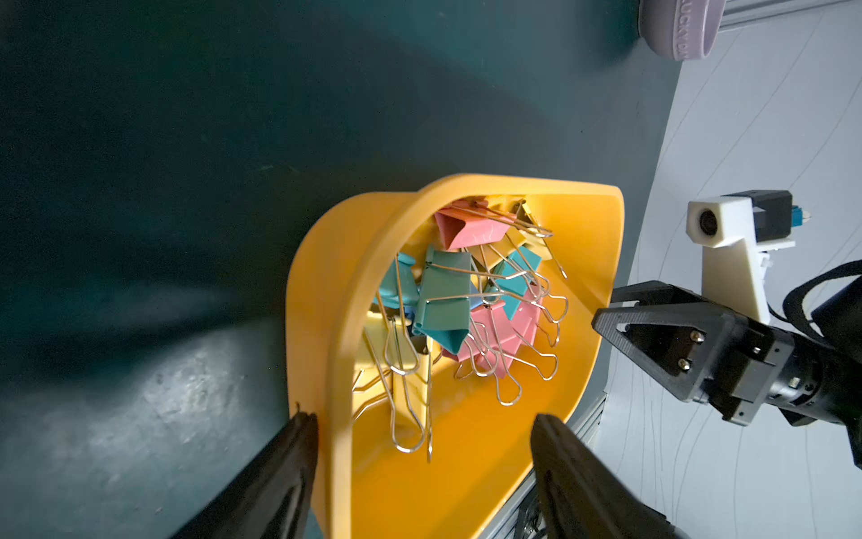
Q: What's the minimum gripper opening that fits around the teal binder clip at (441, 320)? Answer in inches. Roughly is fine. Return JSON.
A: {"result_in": 1}
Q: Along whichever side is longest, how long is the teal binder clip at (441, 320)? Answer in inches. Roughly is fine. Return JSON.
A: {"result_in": 2}
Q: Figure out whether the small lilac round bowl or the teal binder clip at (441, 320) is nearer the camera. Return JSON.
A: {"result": "teal binder clip"}
